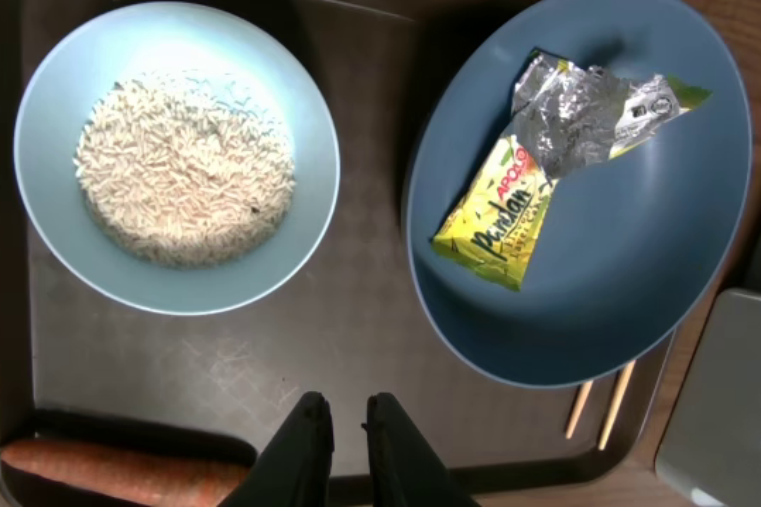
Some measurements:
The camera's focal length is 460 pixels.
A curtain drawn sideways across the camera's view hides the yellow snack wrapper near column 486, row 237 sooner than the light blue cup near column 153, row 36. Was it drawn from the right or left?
Right.
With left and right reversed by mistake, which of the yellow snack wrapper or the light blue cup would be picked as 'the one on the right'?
The light blue cup.
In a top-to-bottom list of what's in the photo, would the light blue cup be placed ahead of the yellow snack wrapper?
Yes.
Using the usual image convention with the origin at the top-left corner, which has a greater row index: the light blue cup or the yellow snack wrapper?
The yellow snack wrapper.
